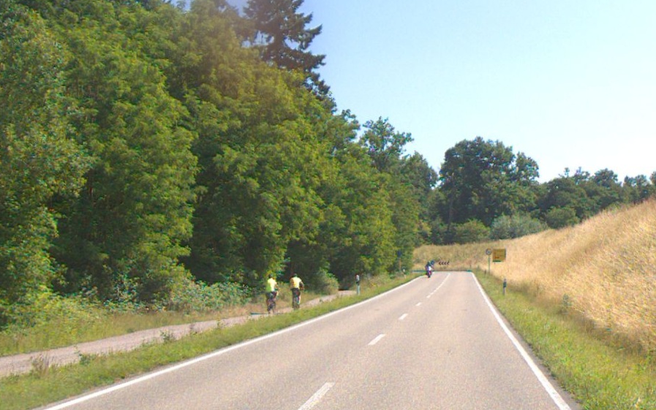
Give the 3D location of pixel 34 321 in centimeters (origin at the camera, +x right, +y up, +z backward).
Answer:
(-811, -311, -3365)

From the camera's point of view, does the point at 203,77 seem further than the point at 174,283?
Yes

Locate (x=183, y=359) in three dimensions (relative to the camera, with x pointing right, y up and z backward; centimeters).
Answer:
(-244, -252, -2037)

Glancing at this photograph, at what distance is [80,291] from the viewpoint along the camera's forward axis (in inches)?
1683

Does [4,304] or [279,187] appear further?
[279,187]

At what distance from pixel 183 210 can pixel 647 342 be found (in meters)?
30.0

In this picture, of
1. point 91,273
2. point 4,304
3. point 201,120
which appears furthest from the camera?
point 201,120

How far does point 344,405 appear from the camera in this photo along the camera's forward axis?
1346 centimetres

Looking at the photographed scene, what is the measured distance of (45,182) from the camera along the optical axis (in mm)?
29760

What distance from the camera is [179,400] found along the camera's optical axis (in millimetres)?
14061

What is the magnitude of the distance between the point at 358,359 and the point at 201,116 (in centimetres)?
3259

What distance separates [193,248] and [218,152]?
13.5ft

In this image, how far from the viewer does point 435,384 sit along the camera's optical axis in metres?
15.8

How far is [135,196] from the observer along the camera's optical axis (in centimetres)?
4598

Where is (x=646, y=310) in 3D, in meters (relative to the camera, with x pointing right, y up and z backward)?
(6.03, -1.90, -21.88)

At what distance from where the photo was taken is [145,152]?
43.6m

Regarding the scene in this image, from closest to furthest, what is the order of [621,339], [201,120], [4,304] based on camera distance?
[621,339] → [4,304] → [201,120]

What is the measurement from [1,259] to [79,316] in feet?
19.5

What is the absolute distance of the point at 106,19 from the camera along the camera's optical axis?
182ft

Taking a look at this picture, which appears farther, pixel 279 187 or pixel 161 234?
pixel 279 187

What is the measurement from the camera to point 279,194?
178 ft

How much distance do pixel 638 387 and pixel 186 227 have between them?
35861mm

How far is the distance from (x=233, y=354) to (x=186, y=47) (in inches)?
1309
